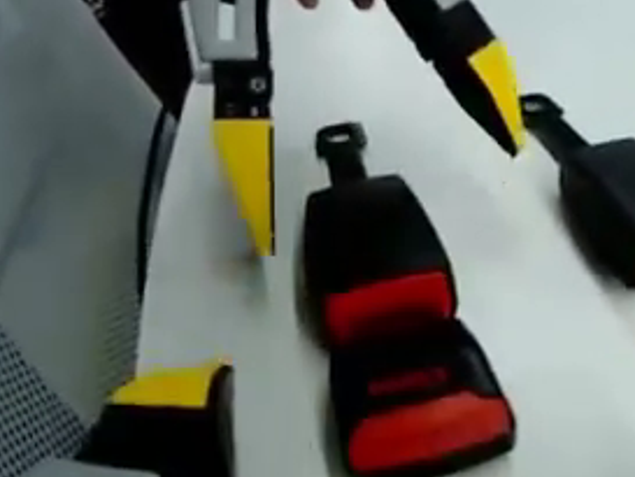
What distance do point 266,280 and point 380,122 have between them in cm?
13.1

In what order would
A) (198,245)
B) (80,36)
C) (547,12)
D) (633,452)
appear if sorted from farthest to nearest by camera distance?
(547,12), (80,36), (198,245), (633,452)

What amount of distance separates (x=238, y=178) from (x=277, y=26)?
0.35m

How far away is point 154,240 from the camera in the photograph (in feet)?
0.82

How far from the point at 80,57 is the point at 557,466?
327mm

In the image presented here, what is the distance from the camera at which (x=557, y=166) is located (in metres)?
0.23

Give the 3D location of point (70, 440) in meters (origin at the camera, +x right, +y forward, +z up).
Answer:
(-0.104, 0.171, -0.084)

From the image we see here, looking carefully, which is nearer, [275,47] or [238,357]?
[238,357]

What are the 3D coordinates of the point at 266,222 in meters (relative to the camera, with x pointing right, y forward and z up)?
(-0.019, 0.185, 0.006)

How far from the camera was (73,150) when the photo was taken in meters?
0.25

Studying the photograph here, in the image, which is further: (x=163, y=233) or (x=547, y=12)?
(x=547, y=12)

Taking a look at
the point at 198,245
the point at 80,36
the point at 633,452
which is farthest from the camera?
the point at 80,36

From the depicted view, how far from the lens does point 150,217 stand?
27.2cm

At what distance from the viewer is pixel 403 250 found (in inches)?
6.57

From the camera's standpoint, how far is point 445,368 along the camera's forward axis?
13.2cm

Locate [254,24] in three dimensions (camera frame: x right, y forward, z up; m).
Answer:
(-0.026, 0.168, 0.076)

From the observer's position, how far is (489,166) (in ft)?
0.78

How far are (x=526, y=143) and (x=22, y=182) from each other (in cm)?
26.4

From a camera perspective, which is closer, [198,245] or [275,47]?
[198,245]

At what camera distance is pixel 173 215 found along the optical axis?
26.4 cm

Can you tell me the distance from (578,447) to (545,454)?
0.01m

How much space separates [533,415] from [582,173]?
106 mm

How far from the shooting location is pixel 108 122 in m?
0.29
